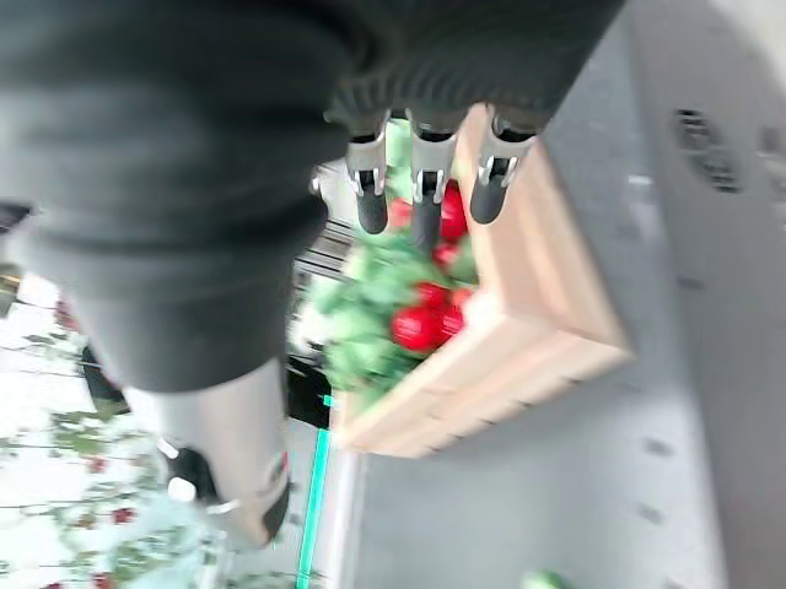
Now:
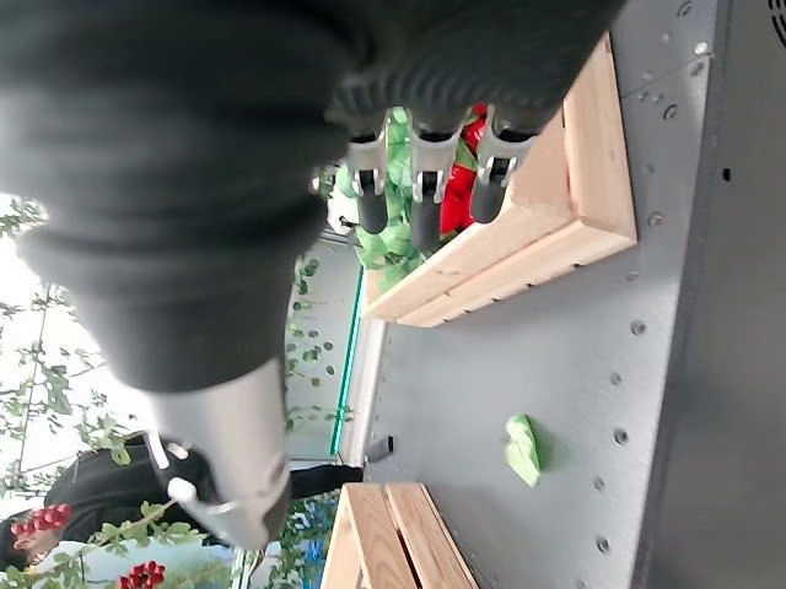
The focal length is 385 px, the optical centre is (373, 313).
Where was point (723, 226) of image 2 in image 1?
[711, 332]
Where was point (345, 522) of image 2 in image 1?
out of view
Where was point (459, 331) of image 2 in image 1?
[449, 461]
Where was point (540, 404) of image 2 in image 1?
[559, 550]
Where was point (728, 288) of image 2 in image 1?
[736, 396]
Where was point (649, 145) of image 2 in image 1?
[614, 261]
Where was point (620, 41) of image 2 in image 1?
[565, 180]
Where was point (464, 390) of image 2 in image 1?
[462, 536]
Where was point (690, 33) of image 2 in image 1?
[625, 168]
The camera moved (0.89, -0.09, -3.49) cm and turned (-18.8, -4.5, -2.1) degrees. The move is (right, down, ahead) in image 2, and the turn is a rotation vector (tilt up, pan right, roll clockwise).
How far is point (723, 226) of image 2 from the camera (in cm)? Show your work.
Match in image 1: (711, 332)
Lens distortion: small
Corrected for the turn = (711, 332) rotated by (18.8, 4.5, 2.1) degrees = (783, 214)
Parallax in x = 783 - 723 = 60 px
Pixels from centre = 783 - 373 = 410 px
Depth = (focal length * move right - pixels from centre * move ahead) / parallax = (385 * 0.89 - 410 * (-3.49)) / 60 = (342.65 - (-1430.9)) / 60 = 1773.55 / 60 = 29.6 cm
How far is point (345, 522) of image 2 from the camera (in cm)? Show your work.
Match in image 1: out of view, so can't triangulate
Estimated depth: about 66.9 cm
